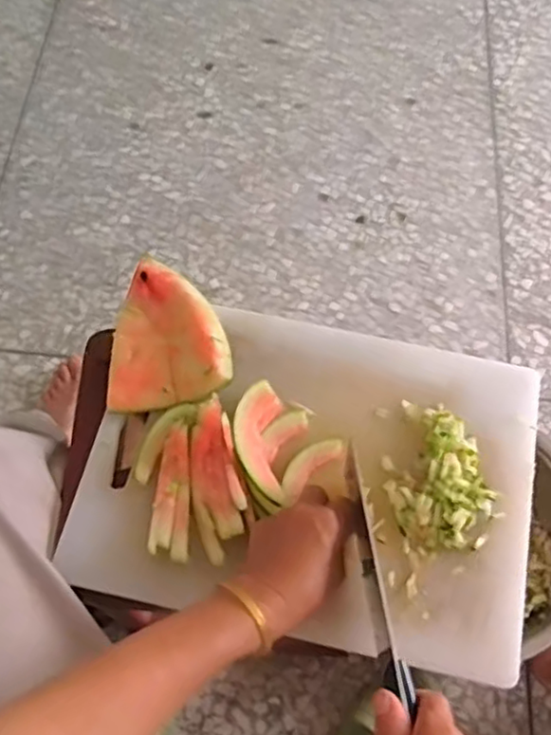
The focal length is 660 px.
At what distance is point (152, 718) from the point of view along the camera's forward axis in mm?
372

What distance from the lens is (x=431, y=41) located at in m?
1.513

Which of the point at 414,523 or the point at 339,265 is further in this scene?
the point at 339,265

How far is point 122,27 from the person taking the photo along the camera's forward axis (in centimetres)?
152.6

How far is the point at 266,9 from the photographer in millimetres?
1561

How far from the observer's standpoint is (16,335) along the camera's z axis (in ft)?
3.709

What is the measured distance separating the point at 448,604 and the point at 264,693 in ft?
1.447

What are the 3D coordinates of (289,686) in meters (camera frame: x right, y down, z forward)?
(0.020, 0.432, 0.859)

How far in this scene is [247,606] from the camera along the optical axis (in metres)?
0.429

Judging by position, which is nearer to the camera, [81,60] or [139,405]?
[139,405]

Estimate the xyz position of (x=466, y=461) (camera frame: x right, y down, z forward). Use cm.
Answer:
(16.6, 8.3, 57.6)

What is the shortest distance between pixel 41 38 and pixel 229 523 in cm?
138.0

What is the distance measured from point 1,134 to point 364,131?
0.730 meters

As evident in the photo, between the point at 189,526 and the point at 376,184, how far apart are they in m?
0.936

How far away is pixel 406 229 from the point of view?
1261 millimetres

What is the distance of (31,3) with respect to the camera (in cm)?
157.7

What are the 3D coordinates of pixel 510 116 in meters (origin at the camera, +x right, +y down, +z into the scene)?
(0.465, -0.492, 1.384)

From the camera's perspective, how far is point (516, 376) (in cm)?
63.0

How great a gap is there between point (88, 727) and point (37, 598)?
0.198 m

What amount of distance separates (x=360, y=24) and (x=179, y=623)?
1481 mm

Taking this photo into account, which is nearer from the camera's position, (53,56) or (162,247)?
(162,247)

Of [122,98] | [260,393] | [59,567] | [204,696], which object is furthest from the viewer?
[122,98]

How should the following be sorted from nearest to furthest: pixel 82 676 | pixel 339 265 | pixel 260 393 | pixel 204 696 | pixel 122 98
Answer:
pixel 82 676
pixel 260 393
pixel 204 696
pixel 339 265
pixel 122 98
